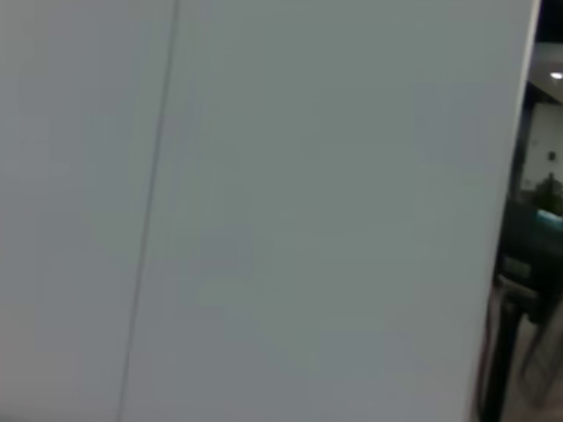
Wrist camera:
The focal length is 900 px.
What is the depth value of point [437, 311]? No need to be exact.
918 millimetres
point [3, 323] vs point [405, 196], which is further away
point [3, 323]
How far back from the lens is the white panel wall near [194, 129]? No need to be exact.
1010 millimetres
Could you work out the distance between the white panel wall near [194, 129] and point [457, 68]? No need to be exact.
293 millimetres
